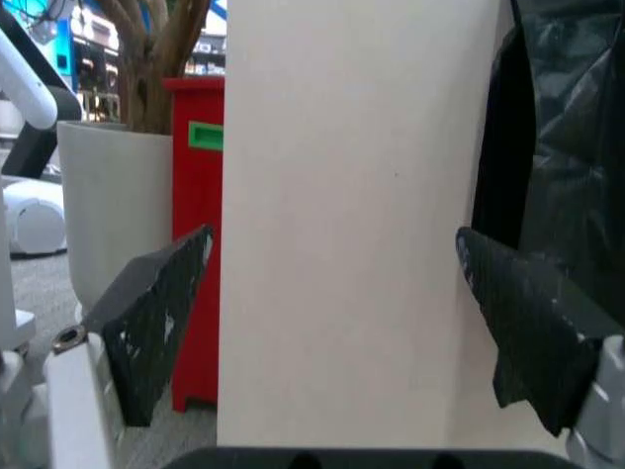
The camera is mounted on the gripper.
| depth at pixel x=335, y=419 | 0.564 metres |
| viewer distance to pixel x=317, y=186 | 0.509 metres |
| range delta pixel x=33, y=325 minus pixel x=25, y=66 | -0.582 metres |
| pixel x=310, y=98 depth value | 0.492 metres |
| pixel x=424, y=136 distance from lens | 0.477 metres |
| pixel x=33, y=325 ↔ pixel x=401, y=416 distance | 0.958 metres |
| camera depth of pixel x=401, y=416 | 0.546 metres |
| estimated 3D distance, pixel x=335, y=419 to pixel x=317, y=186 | 0.307 metres |
